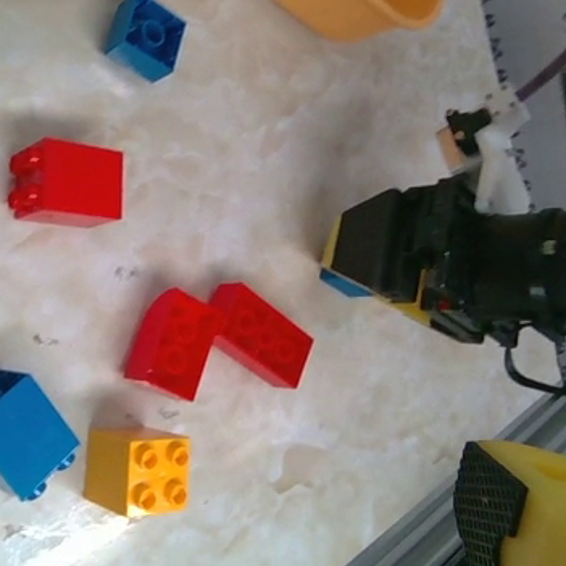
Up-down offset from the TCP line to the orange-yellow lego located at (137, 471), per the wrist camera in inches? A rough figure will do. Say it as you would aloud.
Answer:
Down five inches
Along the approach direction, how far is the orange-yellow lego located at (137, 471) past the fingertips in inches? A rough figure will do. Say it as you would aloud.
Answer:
Five inches
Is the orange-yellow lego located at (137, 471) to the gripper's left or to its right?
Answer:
Left
